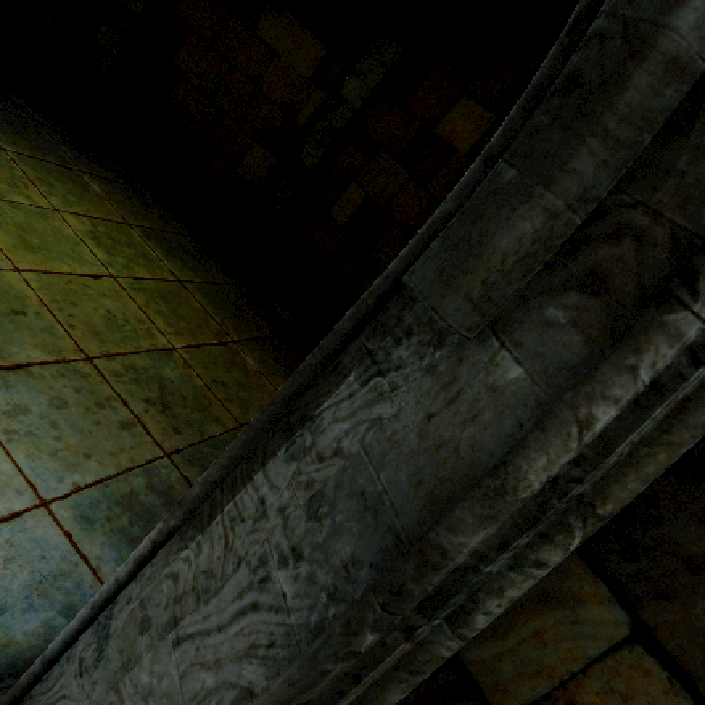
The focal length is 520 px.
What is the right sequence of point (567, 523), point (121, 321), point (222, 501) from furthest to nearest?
point (121, 321) → point (222, 501) → point (567, 523)

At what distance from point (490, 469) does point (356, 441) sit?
13.1 inches

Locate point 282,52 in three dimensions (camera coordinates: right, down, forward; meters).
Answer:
(-1.12, -4.77, 8.19)

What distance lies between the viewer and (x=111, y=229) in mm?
6481

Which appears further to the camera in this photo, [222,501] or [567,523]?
[222,501]

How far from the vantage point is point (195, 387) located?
520cm

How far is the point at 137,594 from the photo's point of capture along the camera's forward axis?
4.97 ft

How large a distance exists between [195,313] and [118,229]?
1555mm

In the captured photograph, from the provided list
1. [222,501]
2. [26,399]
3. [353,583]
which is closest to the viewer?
[353,583]

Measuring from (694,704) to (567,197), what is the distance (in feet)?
4.56

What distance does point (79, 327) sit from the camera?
4637 mm

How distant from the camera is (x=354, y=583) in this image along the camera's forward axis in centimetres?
103

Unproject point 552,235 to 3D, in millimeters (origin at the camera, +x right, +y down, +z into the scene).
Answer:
(351, -205, 914)

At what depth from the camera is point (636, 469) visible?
35.8 inches

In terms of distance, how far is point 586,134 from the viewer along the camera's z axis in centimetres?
82

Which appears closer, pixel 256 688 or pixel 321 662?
pixel 321 662

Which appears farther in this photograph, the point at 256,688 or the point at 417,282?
the point at 256,688

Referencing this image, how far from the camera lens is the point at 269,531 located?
4.04 ft

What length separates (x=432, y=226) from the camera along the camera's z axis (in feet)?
3.74

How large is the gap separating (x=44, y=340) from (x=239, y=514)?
3.70m

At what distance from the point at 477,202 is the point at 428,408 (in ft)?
1.33

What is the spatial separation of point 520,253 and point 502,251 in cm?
4

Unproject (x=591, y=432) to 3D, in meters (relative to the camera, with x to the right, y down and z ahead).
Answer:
(0.38, 0.13, 0.82)
